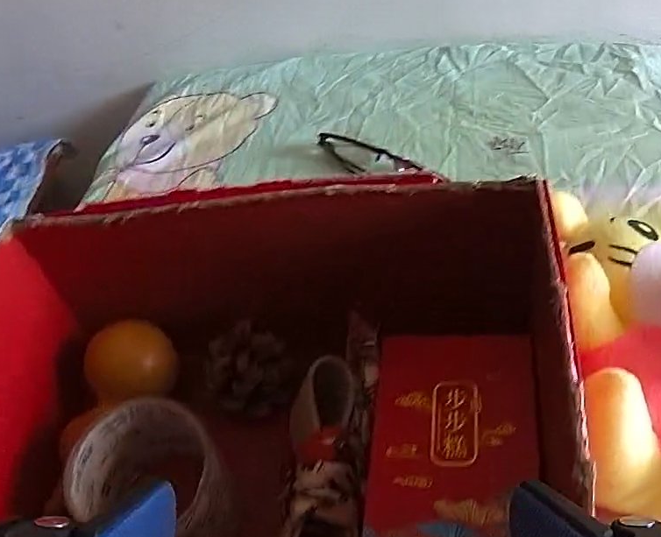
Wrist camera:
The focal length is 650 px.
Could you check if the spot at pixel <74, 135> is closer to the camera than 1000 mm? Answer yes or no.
Yes.
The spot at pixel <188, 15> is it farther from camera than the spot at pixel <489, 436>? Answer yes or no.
Yes.
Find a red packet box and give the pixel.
<452, 451>
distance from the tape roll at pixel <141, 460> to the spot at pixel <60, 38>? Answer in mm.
Around 528 mm.
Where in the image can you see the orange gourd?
<130, 355>
